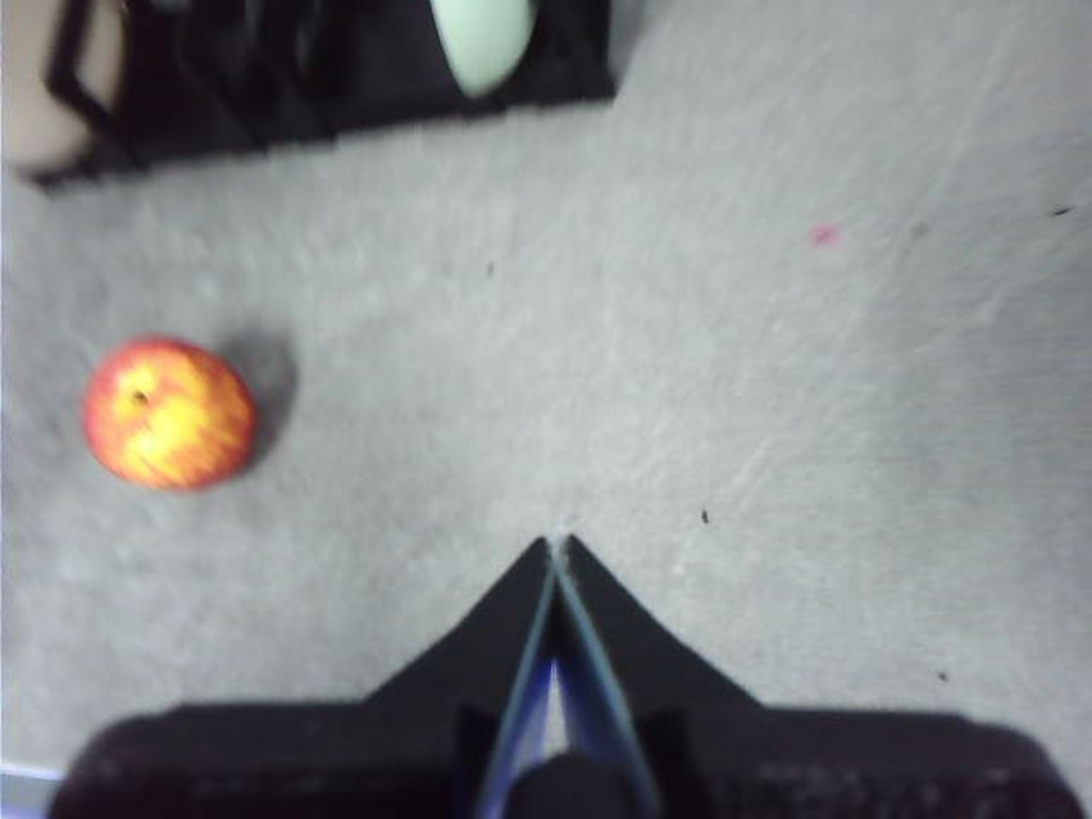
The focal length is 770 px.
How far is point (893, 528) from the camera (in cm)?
29.8
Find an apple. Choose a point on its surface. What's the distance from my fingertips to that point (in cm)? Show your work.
Where the fingertips would meet: pixel (558, 555), depth ≈ 13.4 cm
Apple: pixel (168, 415), depth ≈ 35.6 cm
Forward = object depth − fingertip depth = 35.6 − 13.4 = 22.2 cm
Right of the fingertips ≈ -18.0 cm
Down from the fingertips ≈ -2.2 cm
Straight-line distance = √(forward² + right² + down²) = √(22.2² + (-18.0)² + (-2.2)²) = 28.7 cm
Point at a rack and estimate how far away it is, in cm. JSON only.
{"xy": [325, 77], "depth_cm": 44.5}
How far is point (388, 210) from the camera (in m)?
0.42
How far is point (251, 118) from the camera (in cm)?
43.9
